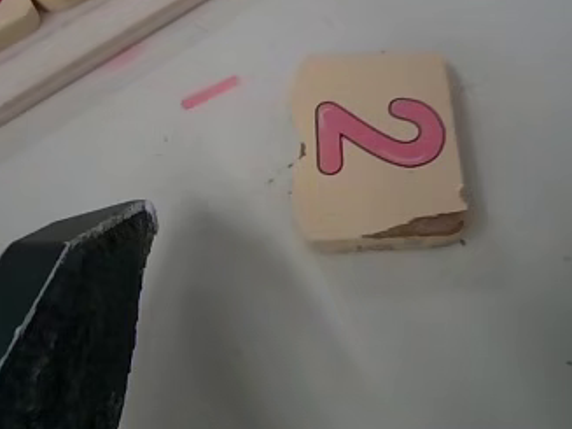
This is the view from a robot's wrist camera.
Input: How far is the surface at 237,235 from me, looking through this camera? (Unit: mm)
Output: 111 millimeters
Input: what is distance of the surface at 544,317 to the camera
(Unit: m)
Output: 0.101 meters
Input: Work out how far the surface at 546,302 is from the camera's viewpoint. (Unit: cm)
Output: 10.2 centimeters
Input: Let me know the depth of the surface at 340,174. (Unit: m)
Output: 0.110 meters
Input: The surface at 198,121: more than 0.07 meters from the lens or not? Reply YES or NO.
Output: YES
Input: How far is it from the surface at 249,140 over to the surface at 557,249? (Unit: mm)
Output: 54 millimeters
